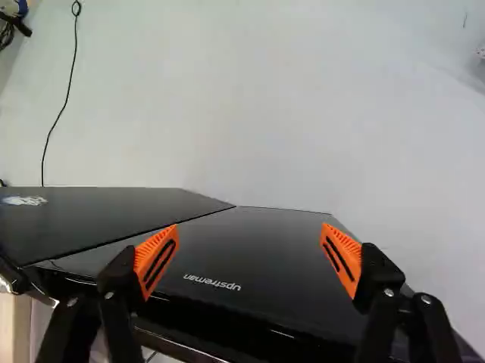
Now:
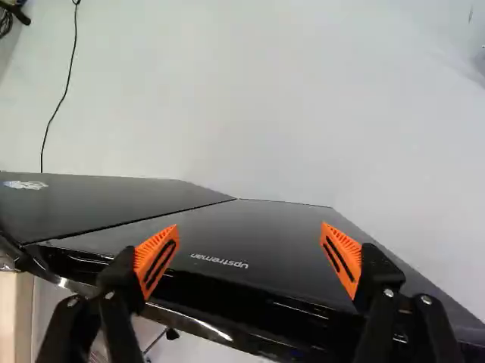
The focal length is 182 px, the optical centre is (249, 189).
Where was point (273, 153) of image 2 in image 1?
[271, 161]
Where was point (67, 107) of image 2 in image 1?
[68, 117]
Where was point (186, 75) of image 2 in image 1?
[184, 85]
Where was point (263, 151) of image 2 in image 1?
[261, 159]
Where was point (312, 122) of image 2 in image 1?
[310, 130]
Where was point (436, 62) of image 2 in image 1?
[432, 68]
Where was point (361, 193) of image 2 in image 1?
[361, 199]
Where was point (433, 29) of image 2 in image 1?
[428, 36]
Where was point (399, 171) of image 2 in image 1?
[398, 177]
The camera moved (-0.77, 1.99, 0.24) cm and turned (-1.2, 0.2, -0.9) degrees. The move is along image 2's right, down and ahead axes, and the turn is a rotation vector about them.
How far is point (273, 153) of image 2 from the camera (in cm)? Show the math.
Match in image 1: (271, 161)
Lens distortion: small
Corrected for the turn = (271, 161) rotated by (1.2, -0.2, 0.9) degrees = (271, 157)
Disparity in y = 157 - 153 = 4 px, too small to triangulate
Depth: about 93.3 cm
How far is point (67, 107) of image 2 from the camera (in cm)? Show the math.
Match in image 1: (68, 117)
Lens distortion: too large to triangulate
Depth: about 138.3 cm
